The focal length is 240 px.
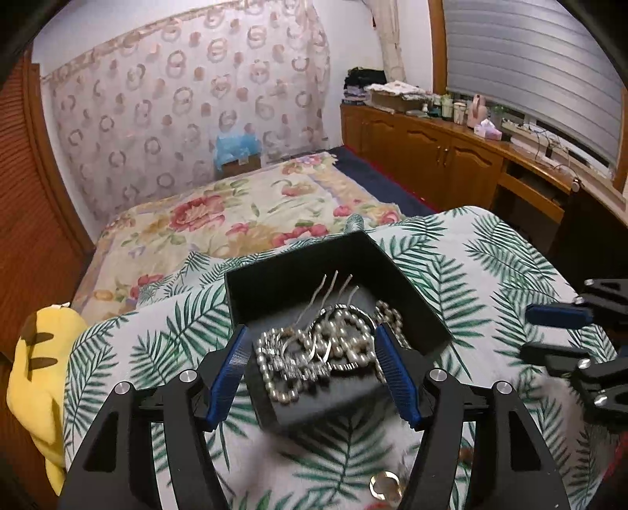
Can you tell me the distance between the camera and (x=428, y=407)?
0.200 ft

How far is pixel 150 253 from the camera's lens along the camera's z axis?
77.4 cm

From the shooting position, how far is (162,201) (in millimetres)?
1071

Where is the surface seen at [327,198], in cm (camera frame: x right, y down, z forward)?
(5.7, -27.4, 93.6)

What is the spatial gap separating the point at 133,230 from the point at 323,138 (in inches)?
66.86

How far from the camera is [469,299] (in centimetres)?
21.3

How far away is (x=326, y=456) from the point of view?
5.14 inches

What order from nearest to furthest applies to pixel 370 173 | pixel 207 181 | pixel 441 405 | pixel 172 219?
pixel 441 405
pixel 172 219
pixel 370 173
pixel 207 181

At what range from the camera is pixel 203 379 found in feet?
0.241

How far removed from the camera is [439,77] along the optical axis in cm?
120.0

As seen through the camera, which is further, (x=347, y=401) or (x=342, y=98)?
(x=342, y=98)

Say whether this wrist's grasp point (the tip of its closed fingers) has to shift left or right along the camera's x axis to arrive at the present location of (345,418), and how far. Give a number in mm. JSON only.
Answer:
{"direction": "right", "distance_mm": 23}

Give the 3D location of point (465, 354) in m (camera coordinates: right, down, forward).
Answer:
(0.135, 0.077, 0.173)

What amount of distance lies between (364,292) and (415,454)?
154mm

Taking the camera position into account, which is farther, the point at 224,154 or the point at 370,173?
the point at 224,154

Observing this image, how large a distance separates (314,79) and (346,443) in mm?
2186

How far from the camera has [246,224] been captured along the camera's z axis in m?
0.849

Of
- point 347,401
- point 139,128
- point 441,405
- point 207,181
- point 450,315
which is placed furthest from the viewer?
point 207,181

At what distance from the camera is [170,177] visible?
1.594m

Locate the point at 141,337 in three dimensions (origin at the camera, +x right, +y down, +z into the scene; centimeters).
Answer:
(-18.6, 7.6, 20.5)

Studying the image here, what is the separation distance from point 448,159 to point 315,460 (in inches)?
57.99

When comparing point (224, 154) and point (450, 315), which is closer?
point (450, 315)

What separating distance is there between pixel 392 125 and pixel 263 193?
109.1 centimetres

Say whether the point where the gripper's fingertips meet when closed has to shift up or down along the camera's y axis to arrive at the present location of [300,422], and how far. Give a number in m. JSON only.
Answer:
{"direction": "down", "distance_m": 0.051}

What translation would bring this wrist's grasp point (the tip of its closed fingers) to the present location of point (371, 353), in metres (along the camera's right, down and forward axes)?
(0.044, 0.031, 0.042)

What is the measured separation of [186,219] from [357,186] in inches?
30.13

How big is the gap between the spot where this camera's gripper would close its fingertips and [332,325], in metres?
0.062
